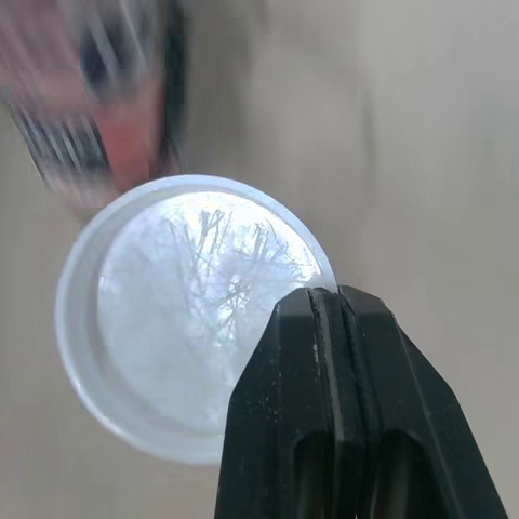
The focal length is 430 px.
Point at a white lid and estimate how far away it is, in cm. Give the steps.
Position in the image: (175, 276)
Opposite edges: (100, 421), (257, 190)
Size in the image = √((257 - 100)² + (421 - 190)²) = 279 px
Actual size ≈ 6.5 cm
Depth = focal length × actual size / size in the image = 430 × 6.5 / 279 = 10.0 cm
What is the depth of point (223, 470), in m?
0.055
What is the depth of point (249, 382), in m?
0.065
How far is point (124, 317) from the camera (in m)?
0.105
